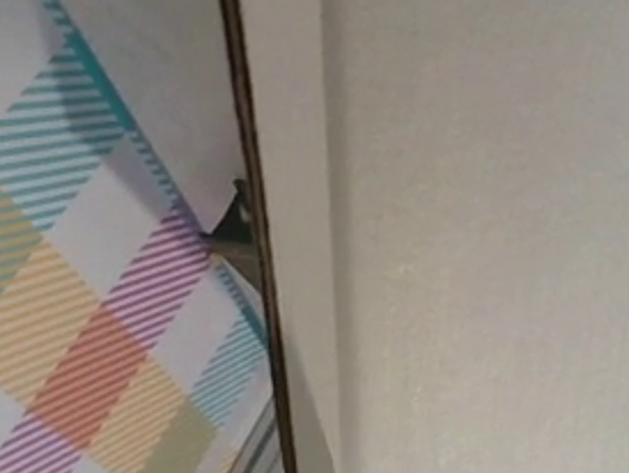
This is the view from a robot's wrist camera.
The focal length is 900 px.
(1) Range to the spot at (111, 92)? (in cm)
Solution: 56.5
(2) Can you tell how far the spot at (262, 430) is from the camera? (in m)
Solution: 0.924
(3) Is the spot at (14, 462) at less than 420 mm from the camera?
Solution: No.
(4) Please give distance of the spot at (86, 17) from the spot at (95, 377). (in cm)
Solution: 29.3
